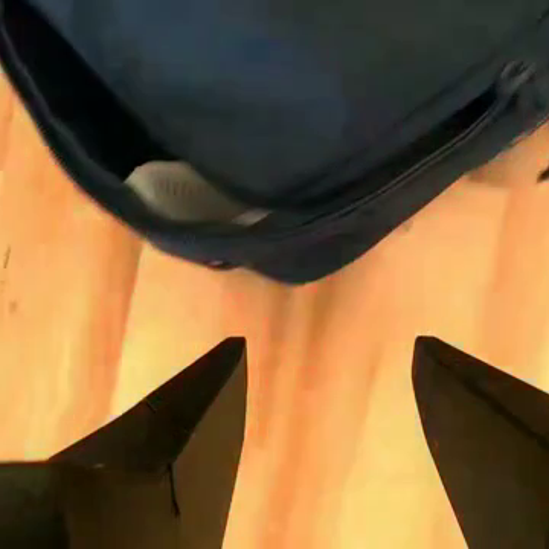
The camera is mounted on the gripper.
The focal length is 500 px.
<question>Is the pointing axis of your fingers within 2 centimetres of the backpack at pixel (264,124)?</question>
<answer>nope</answer>
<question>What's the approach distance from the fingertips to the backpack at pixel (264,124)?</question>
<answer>Something like 7.3 centimetres.</answer>
